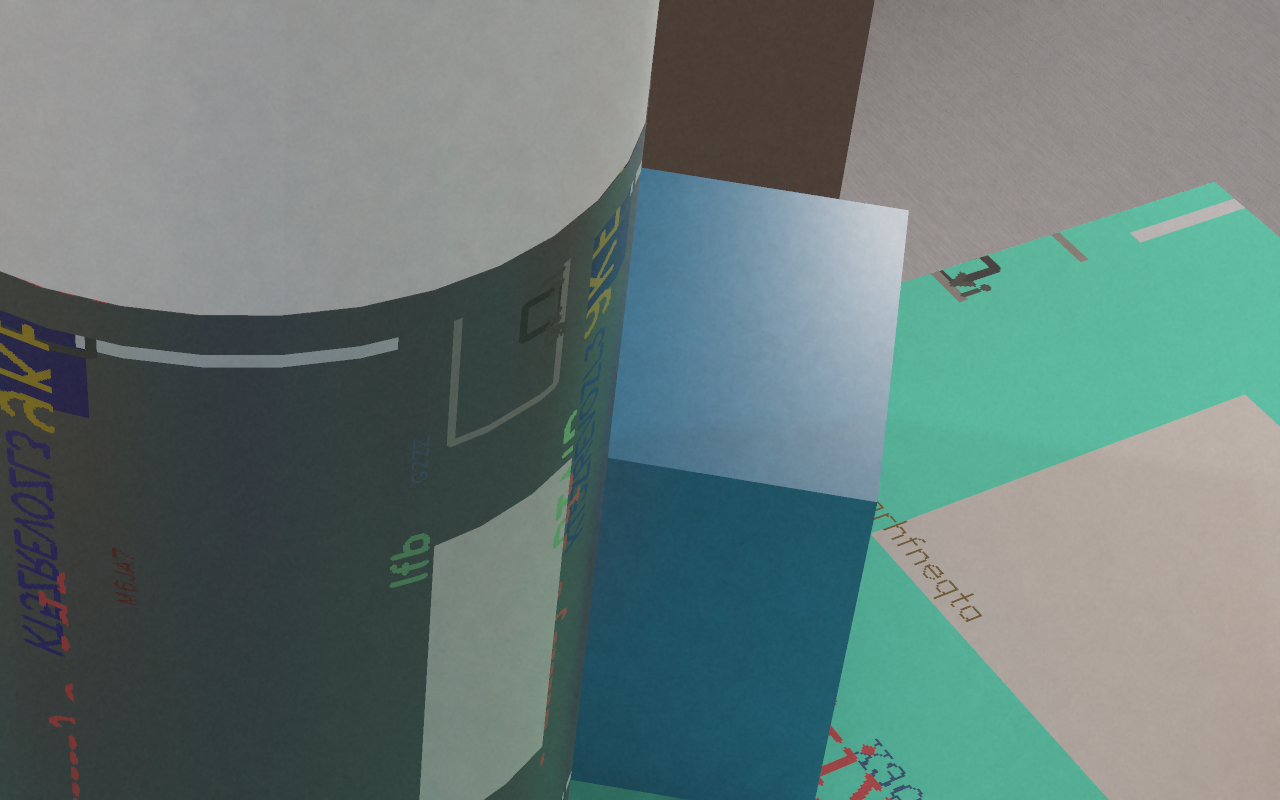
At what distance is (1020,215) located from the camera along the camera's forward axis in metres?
2.001

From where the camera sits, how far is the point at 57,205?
0.698 ft

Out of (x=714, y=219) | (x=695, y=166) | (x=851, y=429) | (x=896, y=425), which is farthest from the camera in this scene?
(x=695, y=166)

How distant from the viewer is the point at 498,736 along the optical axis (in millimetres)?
272

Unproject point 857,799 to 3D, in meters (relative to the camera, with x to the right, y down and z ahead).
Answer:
(0.031, 0.058, 0.382)

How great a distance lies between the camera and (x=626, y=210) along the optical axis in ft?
0.804

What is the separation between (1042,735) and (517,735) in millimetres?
141

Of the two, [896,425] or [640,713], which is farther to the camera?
[896,425]

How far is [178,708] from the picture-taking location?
25.0 cm

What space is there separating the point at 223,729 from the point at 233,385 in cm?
4.4

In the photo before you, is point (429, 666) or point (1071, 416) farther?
point (1071, 416)

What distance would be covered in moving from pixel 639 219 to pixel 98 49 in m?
0.180

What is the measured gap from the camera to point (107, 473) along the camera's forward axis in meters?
0.231

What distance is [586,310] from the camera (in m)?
0.243

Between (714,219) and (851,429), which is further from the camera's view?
(714,219)

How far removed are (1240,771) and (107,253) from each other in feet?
0.762

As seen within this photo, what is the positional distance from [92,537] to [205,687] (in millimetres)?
20

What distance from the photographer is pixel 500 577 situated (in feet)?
0.836

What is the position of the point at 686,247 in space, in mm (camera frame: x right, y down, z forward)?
(7, -21, 373)

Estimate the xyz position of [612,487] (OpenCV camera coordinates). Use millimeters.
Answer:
(-4, 11, 342)

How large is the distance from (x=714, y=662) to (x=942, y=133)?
1.744 meters

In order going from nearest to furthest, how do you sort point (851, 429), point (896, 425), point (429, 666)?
point (429, 666), point (851, 429), point (896, 425)

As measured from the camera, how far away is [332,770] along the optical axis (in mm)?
259
